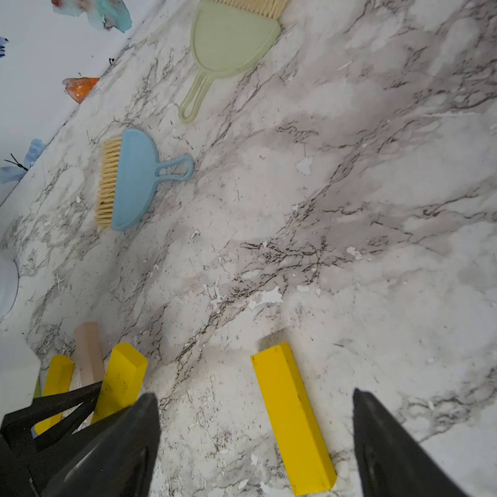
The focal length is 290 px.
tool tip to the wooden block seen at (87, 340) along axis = 0.198 m
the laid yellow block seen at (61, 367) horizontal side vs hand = left
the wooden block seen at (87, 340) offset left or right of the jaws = left: 0.192 m
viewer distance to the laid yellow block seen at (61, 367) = 0.360 m
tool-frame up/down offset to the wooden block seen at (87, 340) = down: 0.161 m
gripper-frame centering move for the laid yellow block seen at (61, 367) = left: 0.232 m, down: 0.199 m
